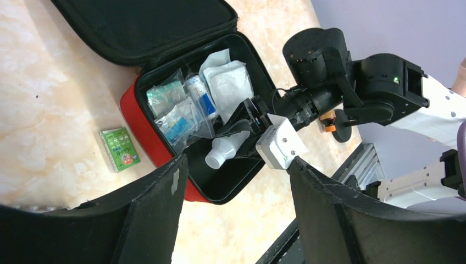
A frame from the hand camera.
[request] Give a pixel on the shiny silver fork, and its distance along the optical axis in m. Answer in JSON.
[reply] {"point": null, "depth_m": null}
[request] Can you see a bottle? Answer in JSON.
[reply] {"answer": true}
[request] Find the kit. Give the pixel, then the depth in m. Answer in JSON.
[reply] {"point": [132, 110], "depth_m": 0.331}
